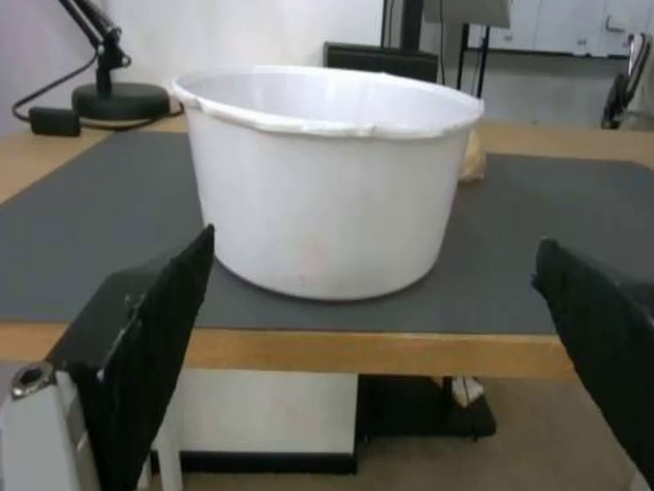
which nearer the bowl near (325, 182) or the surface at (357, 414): The bowl near (325, 182).
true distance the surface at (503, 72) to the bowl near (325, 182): 326.5 centimeters.
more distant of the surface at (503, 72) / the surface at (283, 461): The surface at (503, 72).
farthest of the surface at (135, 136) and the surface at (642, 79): The surface at (642, 79).
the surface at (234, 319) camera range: 26.4 centimeters.
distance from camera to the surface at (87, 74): 83.6 centimeters.
